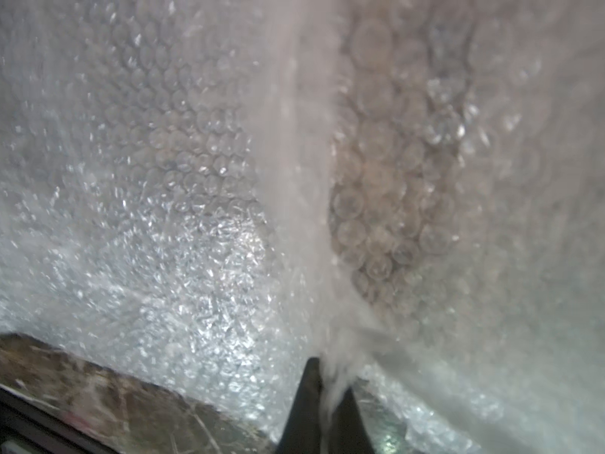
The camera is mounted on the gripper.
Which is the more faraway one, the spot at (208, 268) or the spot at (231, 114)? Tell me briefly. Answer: The farther one is the spot at (208, 268).
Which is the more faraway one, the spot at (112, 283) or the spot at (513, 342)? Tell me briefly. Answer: The farther one is the spot at (112, 283).
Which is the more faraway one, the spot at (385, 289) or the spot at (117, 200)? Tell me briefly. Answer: The farther one is the spot at (117, 200).
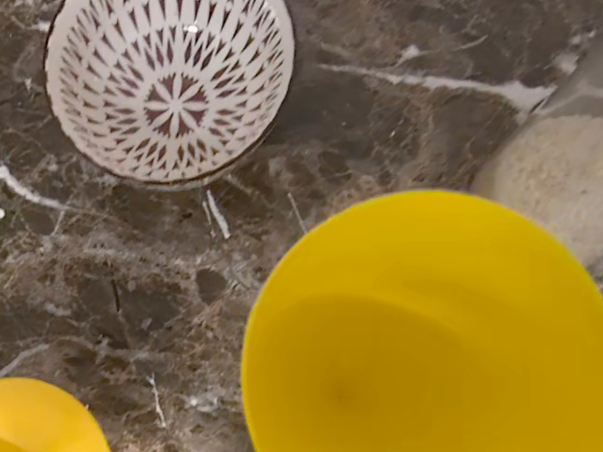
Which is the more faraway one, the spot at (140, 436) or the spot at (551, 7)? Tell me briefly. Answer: The farther one is the spot at (551, 7).
